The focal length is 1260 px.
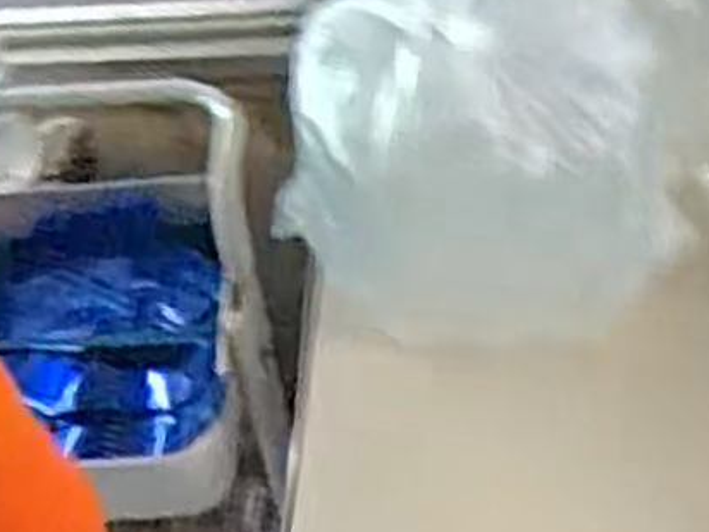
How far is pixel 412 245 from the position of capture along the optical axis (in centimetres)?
87.2

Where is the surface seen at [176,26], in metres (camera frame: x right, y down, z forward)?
(-0.187, -0.252, 1.330)

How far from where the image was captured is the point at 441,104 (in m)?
0.785

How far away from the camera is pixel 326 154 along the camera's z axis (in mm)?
850

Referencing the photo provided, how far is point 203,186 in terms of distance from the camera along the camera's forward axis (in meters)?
1.087

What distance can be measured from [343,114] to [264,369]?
0.271m

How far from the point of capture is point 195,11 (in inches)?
53.00

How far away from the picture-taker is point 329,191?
874 mm

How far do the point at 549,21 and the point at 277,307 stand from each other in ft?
1.201

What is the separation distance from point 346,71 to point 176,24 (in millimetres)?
533

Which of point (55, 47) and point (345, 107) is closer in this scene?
point (345, 107)

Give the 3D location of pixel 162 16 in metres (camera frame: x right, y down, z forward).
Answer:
(-0.204, -0.266, 1.348)

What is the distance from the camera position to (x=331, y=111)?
840 millimetres

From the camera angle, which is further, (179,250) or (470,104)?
(179,250)

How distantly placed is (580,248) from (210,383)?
0.345 metres

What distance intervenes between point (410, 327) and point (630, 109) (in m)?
0.229

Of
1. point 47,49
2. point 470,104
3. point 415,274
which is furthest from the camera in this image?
point 47,49

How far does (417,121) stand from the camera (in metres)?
0.792

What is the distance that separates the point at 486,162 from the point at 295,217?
270mm

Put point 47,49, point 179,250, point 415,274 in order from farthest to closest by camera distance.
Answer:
point 47,49 → point 179,250 → point 415,274

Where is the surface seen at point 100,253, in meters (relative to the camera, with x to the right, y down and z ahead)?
(-0.216, -0.012, 1.110)

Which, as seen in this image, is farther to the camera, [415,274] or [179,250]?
[179,250]

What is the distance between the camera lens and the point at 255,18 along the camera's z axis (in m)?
1.318
